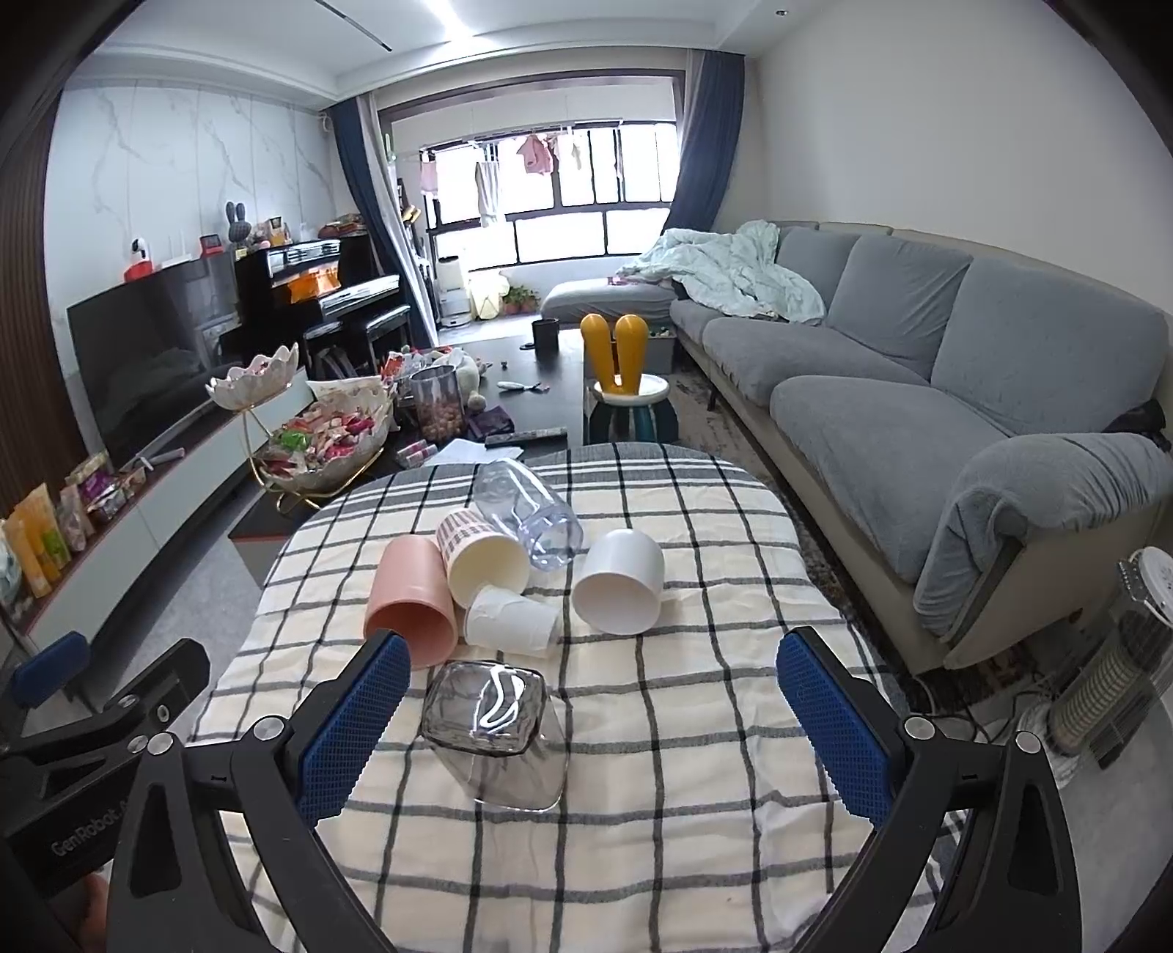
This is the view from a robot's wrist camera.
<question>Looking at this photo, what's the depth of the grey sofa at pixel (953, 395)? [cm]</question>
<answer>Roughly 97.4 cm</answer>
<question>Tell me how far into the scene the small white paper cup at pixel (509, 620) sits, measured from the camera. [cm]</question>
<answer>Roughly 31.9 cm</answer>
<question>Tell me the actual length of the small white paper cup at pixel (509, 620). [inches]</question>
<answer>Roughly 2.8 in</answer>
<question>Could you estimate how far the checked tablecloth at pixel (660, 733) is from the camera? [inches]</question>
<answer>Roughly 10.8 in</answer>
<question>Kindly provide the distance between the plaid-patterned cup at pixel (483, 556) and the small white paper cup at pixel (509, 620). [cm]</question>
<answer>Roughly 6.4 cm</answer>
